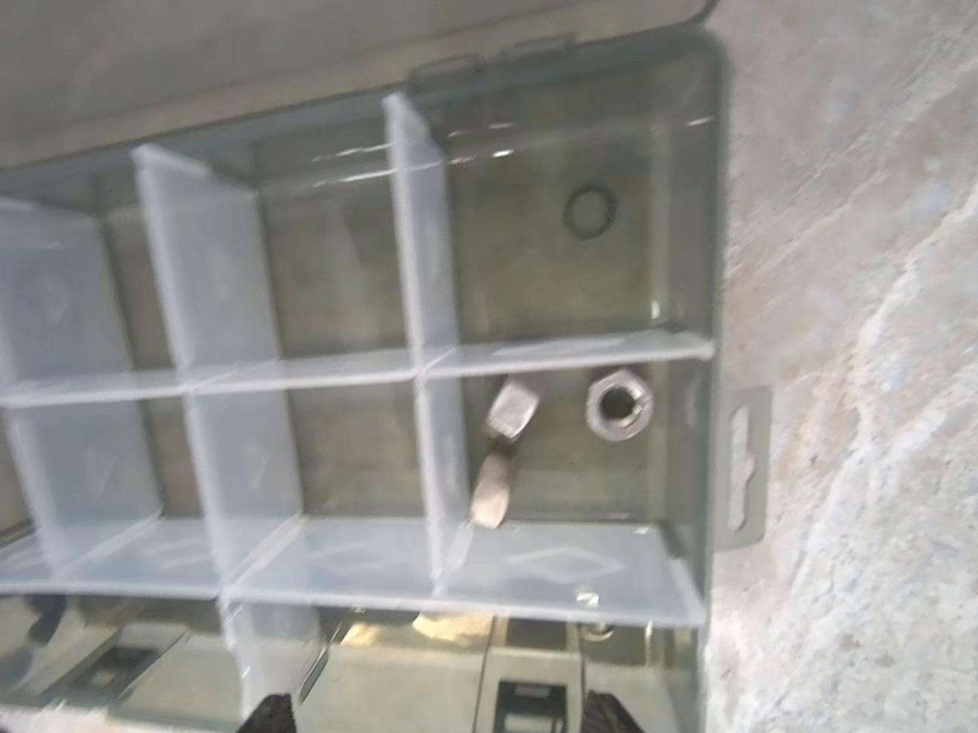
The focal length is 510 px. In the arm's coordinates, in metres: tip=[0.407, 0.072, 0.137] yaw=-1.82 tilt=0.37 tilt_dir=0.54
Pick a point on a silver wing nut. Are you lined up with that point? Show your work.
Silver wing nut: pixel (494, 500)
Spot straight below the gripper: (497, 534)
Offset right in the image ≈ -0.002 m
Offset up in the image ≈ 0.011 m
Image right, in the arm's axes = (cos(yaw), sin(yaw)) = (cos(-1.82), sin(-1.82)) = (-0.247, -0.969)
Image up, in the arm's axes = (-sin(yaw), cos(yaw)) = (0.969, -0.247)
Move = offset right · image right + offset up · image up = -0.002 · (-0.247, -0.969) + 0.011 · (0.969, -0.247) = (0.011, -0.001) m
Target = tip + move = (0.407, 0.072) + (0.011, -0.001) = (0.418, 0.071) m
Distance to move = √(0.011² + (-0.001)²) = 0.011 m
Lined up (within 0.02 m)? 0.011 < 0.02, so yes
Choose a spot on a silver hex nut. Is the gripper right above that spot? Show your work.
Silver hex nut: pixel (615, 407)
Spot straight below the gripper: (497, 534)
Offset right in the image ≈ 0.037 m
Offset up in the image ≈ 0.039 m
Image right, in the arm's axes = (cos(yaw), sin(yaw)) = (cos(-1.82), sin(-1.82)) = (-0.247, -0.969)
Image up, in the arm's axes = (-sin(yaw), cos(yaw)) = (0.969, -0.247)
Move = offset right · image right + offset up · image up = 0.037 · (-0.247, -0.969) + 0.039 · (0.969, -0.247) = (0.029, -0.045) m
Target = tip + move = (0.407, 0.072) + (0.029, -0.045) = (0.436, 0.027) m
Distance to move = √(0.029² + (-0.045)²) = 0.054 m
Lined up (within 0.02 m)? 0.054 ≥ 0.02, so no
